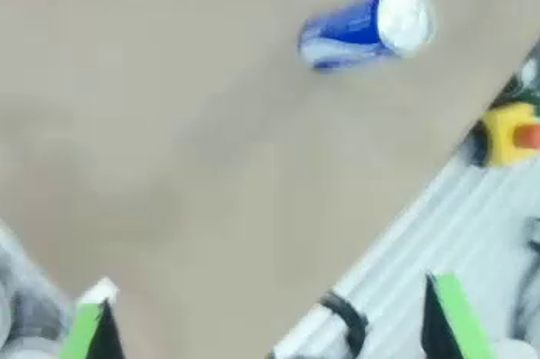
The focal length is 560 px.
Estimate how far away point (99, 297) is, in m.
0.435
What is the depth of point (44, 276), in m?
0.418
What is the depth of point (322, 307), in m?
0.670
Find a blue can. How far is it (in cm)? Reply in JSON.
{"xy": [367, 30], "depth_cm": 39.9}
